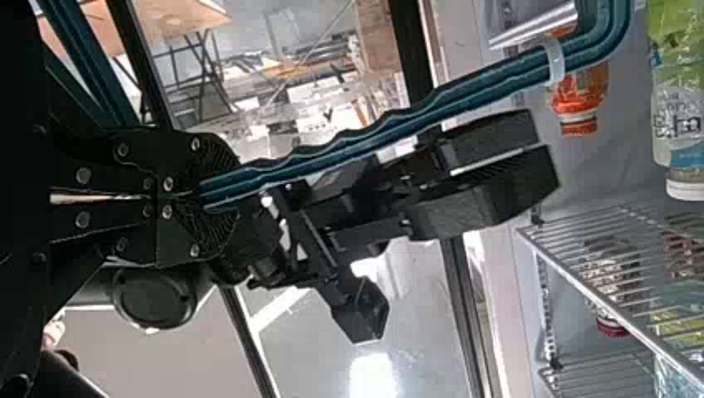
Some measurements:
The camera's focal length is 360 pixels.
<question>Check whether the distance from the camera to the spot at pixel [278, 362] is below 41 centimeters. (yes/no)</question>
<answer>no</answer>
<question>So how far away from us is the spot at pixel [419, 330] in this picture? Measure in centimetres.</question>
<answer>73.8 centimeters</answer>
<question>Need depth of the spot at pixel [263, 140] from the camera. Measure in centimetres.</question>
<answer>66.8 centimeters</answer>
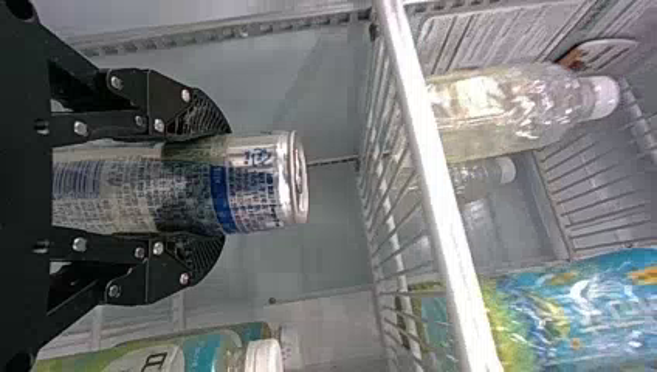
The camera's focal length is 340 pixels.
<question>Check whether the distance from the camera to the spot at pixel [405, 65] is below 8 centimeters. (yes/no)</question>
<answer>no</answer>
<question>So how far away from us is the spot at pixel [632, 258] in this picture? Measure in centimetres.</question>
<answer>20.7 centimeters</answer>
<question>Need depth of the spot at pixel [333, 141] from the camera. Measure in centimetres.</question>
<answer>44.6 centimeters</answer>
